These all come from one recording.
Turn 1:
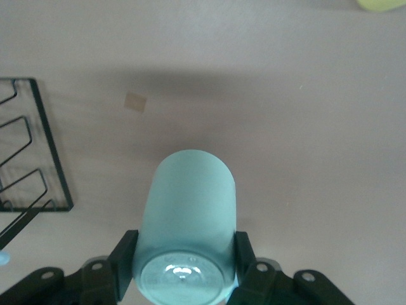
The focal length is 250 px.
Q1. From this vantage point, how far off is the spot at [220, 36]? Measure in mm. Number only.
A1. 320

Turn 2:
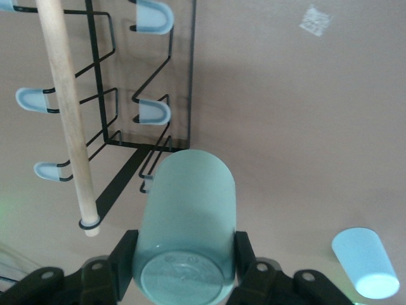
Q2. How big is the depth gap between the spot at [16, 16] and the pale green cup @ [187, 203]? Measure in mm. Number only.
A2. 172

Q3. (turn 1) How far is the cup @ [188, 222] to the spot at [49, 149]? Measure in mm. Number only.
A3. 358

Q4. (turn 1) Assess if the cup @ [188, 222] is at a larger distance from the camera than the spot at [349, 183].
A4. No.

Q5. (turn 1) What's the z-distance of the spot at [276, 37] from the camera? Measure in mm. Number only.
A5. 320

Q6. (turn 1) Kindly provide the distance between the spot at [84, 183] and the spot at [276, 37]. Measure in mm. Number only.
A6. 376

